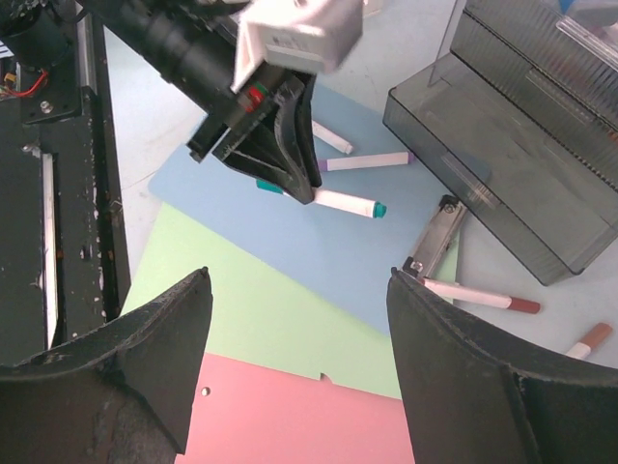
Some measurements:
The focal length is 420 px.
Looking at this photo, is the point at 270,420 farther from the camera than the point at 169,295? yes
Looking at this photo, is the point at 201,436 farther from the camera than the point at 445,194? no
Looking at this photo, is the point at 401,274 farther from the camera than the point at 227,356? no
